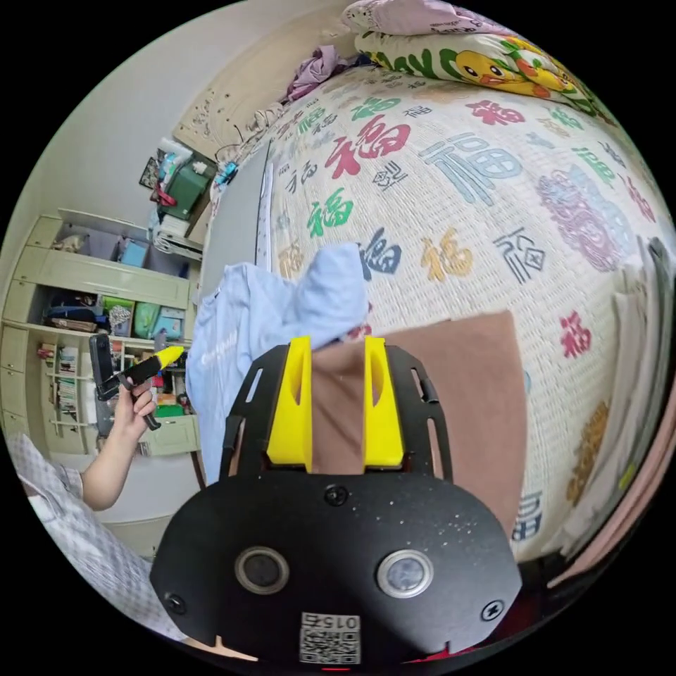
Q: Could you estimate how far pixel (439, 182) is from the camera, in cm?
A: approx. 21.2 centimeters
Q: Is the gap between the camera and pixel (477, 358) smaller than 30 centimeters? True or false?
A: true
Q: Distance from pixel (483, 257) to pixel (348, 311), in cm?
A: approx. 18.2 centimeters
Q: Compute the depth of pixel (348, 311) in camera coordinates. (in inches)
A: approx. 10.2 inches
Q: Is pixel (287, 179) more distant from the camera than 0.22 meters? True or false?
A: true
